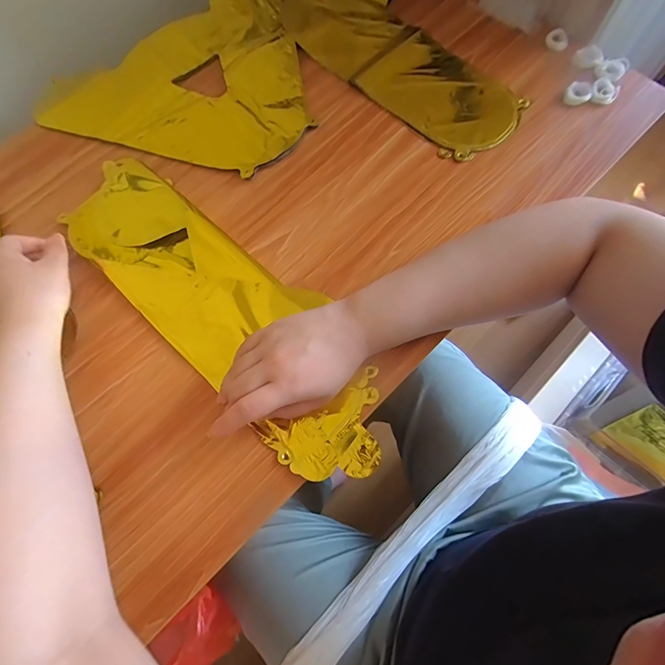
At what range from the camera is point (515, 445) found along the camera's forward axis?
511mm

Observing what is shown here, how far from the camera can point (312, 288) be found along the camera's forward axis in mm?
395

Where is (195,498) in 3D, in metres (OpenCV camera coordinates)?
(-0.123, 0.149, 0.335)

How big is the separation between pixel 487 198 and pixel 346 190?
157 millimetres

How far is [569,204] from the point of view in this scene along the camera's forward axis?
1.081 ft

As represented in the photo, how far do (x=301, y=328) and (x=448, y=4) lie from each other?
52.9 cm

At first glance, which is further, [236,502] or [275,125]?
[275,125]

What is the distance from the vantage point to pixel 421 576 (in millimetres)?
469

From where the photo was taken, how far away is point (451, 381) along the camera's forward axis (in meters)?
0.570

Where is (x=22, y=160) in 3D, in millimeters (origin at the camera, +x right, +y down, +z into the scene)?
(-381, -211, 459)

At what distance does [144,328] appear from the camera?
386mm

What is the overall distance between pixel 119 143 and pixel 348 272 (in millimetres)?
333

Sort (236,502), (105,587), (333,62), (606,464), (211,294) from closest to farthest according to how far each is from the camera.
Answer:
(105,587) → (236,502) → (211,294) → (333,62) → (606,464)

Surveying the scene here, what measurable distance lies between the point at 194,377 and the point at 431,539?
36.7 cm

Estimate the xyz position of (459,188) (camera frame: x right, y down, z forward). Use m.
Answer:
(0.143, -0.162, 0.421)

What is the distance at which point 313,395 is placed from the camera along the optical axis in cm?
31.5

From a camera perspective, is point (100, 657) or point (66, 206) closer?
point (100, 657)

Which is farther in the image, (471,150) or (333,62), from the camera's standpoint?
(333,62)

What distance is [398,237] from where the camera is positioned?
409 millimetres

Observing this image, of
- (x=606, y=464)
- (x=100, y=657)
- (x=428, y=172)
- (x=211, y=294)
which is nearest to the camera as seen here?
(x=100, y=657)

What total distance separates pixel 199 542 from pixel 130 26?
859mm

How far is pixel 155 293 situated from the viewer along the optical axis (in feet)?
1.294

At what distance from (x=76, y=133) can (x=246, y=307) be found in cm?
33.2
